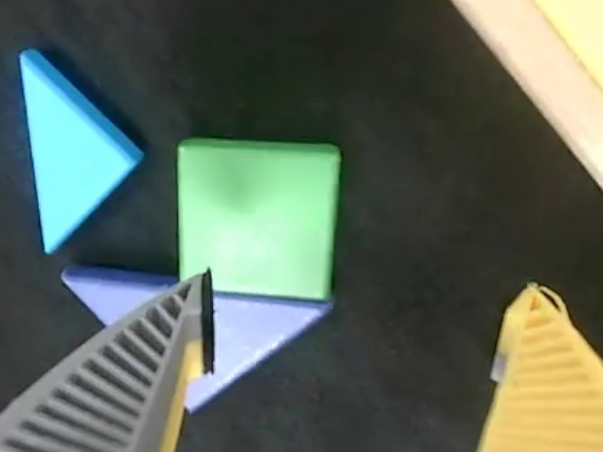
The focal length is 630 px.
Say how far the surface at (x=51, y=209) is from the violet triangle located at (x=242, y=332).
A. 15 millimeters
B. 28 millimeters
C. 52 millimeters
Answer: C. 52 millimeters
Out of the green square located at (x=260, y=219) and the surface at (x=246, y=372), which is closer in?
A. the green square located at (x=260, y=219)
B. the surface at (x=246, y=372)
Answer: A. the green square located at (x=260, y=219)
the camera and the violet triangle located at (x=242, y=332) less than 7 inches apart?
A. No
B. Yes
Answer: B. Yes
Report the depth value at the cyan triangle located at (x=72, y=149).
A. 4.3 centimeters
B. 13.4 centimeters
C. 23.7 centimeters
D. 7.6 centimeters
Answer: B. 13.4 centimeters
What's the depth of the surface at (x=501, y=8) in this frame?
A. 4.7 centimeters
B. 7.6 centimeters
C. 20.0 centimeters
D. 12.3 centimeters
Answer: D. 12.3 centimeters
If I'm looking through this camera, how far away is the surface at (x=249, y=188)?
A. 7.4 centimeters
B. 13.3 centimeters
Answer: B. 13.3 centimeters
